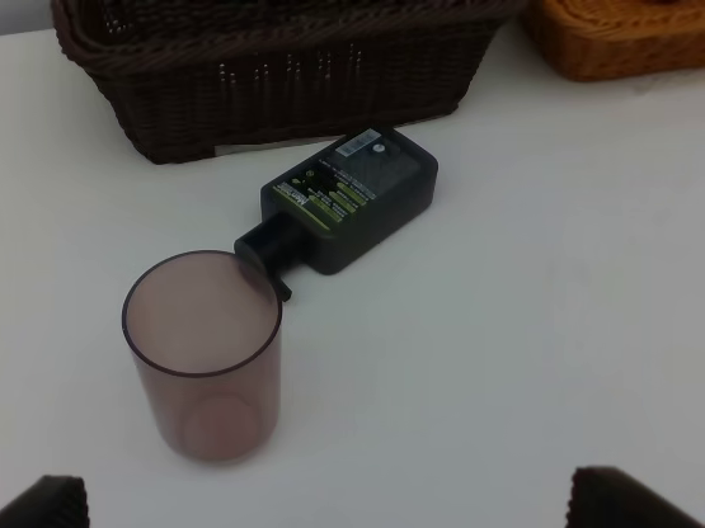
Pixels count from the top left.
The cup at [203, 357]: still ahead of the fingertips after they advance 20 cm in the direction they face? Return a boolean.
True

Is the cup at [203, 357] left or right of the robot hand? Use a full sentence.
The cup at [203, 357] is positioned to the gripper's left.

